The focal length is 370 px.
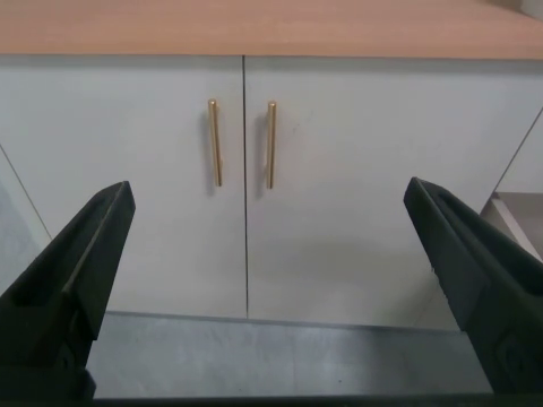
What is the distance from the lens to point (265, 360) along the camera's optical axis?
0.93 m

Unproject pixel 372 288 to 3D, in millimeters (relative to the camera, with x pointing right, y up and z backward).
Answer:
(211, -181, -801)

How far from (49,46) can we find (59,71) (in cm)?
3.7

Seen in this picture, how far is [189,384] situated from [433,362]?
0.61m

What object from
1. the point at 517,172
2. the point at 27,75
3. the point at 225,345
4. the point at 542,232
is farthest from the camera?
the point at 225,345

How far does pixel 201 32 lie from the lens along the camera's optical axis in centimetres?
45.5

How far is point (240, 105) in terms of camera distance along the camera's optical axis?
507mm

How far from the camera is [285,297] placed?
0.83 metres

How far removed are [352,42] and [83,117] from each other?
1.249 feet

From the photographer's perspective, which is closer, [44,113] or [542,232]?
[44,113]

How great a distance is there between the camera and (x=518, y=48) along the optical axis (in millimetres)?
454

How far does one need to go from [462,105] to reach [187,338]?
81.3 cm

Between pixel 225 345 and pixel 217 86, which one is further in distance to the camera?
pixel 225 345

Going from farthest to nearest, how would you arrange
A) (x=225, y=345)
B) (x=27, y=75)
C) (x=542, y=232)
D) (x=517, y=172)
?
(x=225, y=345) → (x=542, y=232) → (x=517, y=172) → (x=27, y=75)

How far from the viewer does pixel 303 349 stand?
3.127ft

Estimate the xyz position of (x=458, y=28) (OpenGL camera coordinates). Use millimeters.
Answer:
(247, 232, -510)

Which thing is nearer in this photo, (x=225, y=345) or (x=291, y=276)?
(x=291, y=276)

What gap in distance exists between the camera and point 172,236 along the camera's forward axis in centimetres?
69.4

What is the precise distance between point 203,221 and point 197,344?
445 millimetres

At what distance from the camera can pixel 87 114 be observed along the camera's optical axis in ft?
1.69

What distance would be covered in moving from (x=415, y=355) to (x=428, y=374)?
0.05 metres

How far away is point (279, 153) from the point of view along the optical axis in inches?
22.12

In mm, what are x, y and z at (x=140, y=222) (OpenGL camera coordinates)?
(-243, -34, -665)
